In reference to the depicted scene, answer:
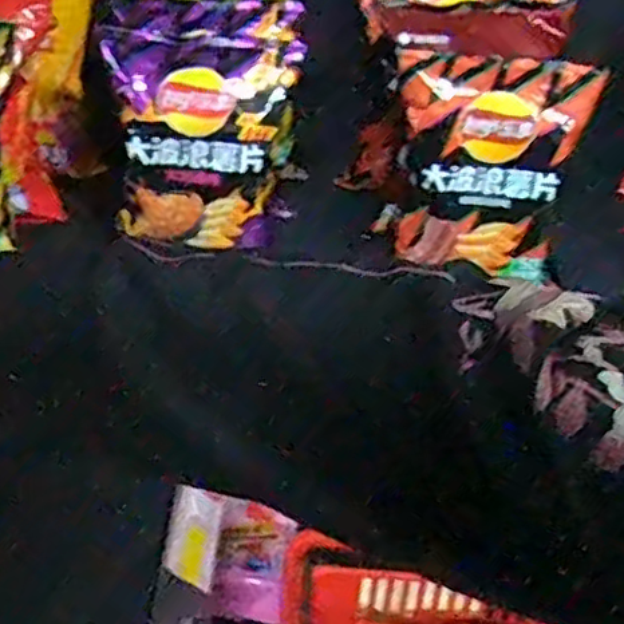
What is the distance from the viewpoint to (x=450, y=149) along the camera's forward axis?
70.8 cm

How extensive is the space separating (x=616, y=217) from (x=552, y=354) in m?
0.645

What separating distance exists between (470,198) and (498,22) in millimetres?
162

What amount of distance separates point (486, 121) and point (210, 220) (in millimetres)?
239

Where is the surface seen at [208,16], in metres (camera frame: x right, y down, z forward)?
(-0.092, -0.262, 0.748)

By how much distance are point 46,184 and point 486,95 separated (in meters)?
0.421

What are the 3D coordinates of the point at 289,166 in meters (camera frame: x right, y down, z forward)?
(-0.023, -0.152, 0.884)

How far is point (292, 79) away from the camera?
0.688 m

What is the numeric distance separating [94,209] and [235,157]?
22.8 centimetres

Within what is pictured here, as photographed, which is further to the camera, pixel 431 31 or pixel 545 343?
pixel 431 31

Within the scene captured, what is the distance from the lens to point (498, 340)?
270 millimetres

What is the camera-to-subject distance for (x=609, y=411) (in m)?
0.245

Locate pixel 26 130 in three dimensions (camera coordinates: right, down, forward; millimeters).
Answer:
(-269, -171, 786)

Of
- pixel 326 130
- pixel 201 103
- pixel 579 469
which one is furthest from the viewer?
pixel 326 130

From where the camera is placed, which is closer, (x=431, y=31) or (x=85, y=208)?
(x=431, y=31)

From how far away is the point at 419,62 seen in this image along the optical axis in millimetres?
675

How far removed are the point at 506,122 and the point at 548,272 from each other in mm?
141

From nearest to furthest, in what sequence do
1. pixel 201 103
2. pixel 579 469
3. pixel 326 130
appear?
pixel 579 469 < pixel 201 103 < pixel 326 130

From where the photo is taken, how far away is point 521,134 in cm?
68.5

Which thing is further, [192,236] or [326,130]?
[326,130]

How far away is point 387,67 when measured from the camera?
0.690 m

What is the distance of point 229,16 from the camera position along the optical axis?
753mm

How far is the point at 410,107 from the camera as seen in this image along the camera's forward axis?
0.698m
